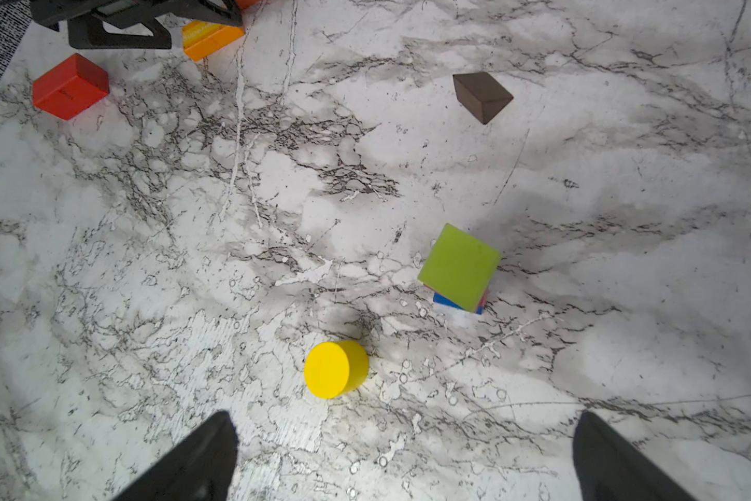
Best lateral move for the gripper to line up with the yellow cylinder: left.
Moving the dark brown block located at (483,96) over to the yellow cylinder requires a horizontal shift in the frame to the left.
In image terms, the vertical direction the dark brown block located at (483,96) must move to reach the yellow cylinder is down.
